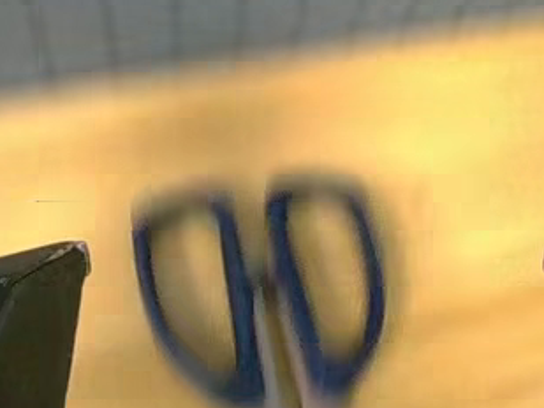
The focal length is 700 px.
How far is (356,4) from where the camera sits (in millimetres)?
270

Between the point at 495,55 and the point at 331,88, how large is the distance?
7.4cm

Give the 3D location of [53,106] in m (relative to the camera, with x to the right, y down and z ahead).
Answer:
(-0.083, -0.037, 0.263)

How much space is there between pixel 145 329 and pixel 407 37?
0.534ft

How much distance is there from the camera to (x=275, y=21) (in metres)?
0.266

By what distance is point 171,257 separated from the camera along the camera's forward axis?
0.783 feet

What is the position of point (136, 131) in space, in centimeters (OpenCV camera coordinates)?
(-5.1, -2.7, 26.1)

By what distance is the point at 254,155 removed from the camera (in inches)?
10.22

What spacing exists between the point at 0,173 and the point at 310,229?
0.113 meters

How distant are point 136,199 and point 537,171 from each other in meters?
0.152

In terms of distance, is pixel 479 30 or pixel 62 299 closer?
pixel 62 299

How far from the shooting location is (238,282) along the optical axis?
22.9 cm

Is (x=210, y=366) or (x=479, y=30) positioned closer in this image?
(x=210, y=366)

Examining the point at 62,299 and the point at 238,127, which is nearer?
the point at 62,299

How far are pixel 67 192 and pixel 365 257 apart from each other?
0.352 ft

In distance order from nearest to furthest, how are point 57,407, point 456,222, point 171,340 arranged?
point 57,407 < point 171,340 < point 456,222

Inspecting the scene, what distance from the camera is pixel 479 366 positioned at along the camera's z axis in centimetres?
22.8

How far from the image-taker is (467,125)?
0.274 meters

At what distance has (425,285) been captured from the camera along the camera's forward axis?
240 mm

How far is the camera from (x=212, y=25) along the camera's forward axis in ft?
0.850

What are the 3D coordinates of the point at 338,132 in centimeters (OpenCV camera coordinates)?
(2.5, -2.7, 26.7)

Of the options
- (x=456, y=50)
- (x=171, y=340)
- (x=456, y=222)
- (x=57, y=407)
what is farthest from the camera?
(x=456, y=50)

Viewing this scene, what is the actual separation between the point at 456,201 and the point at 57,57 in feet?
0.511
